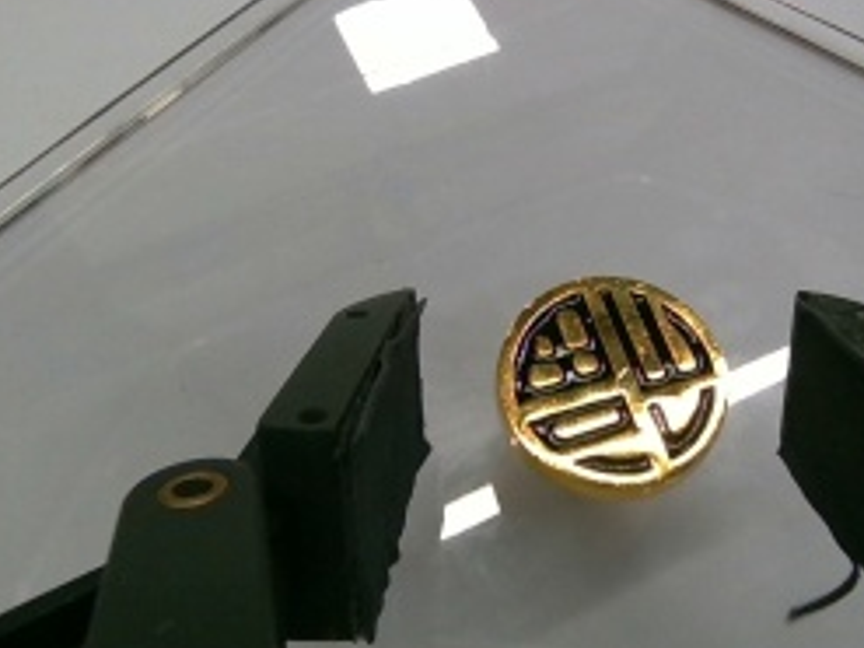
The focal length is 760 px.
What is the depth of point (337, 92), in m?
0.181
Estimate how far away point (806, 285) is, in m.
0.160
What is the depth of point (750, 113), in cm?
18.3
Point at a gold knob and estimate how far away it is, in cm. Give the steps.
Position in the image: (610, 380)
Endpoints: (613, 278), (613, 488)
Apparent span = 488 − 278 = 210 px
Physical span ≈ 3.1 cm
Depth = focal length × physical span / apparent span = 760 × 3.1 / 210 = 11.2 cm
